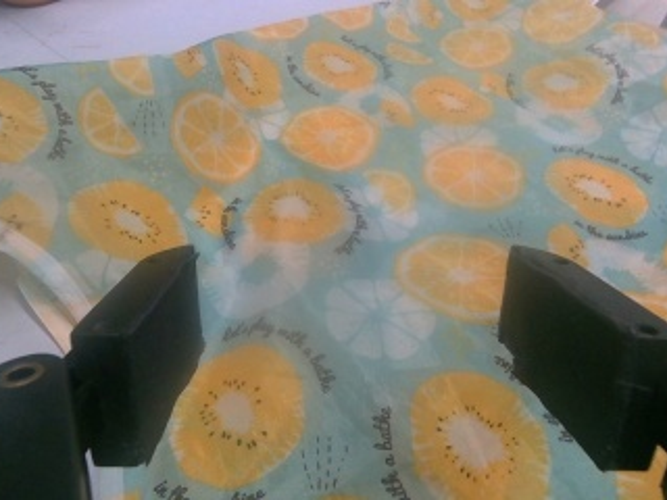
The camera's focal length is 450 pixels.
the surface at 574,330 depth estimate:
8.2 cm.
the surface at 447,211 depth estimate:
23.1 cm.
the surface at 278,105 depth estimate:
27.7 cm.
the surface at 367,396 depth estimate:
16.3 cm.
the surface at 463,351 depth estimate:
17.8 cm.
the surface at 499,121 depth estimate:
28.6 cm.
